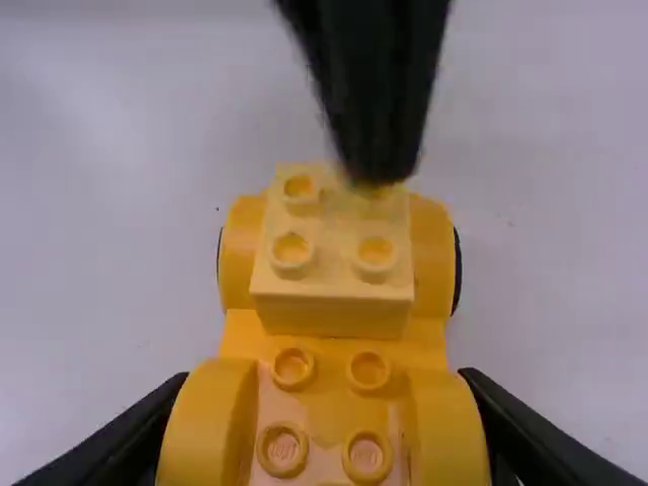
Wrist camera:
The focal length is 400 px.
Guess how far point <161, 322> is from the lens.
117 mm.
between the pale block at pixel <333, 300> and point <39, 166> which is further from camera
Point <39, 166>.
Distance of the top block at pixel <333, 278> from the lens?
79 mm.
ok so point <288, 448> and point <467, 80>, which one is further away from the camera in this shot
Point <467, 80>.
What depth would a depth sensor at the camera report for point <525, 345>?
109 mm.
